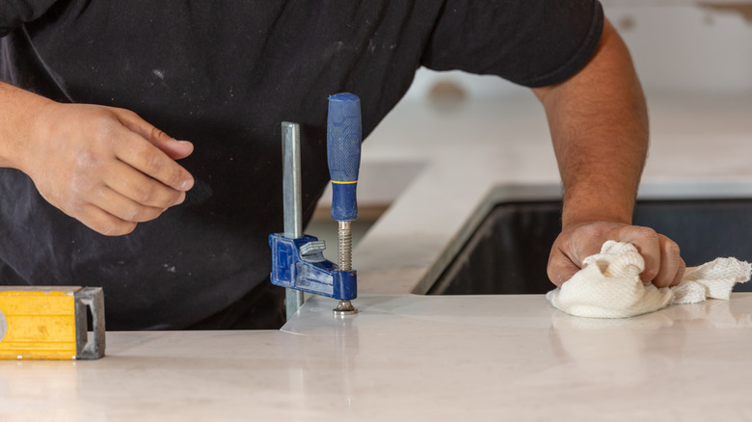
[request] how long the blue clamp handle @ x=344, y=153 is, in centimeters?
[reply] Estimated 10.9 cm.
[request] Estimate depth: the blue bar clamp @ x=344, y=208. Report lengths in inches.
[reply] The blue bar clamp @ x=344, y=208 sits about 43.9 in away.
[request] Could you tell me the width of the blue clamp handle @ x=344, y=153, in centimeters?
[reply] 2.8 cm or so.
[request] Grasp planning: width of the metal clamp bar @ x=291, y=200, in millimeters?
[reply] Probably around 16 mm.
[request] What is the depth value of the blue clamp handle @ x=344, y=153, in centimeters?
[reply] About 109.5 cm from the camera.
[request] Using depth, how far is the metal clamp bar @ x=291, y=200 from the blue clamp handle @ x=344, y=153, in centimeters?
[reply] 8.5 cm or so.
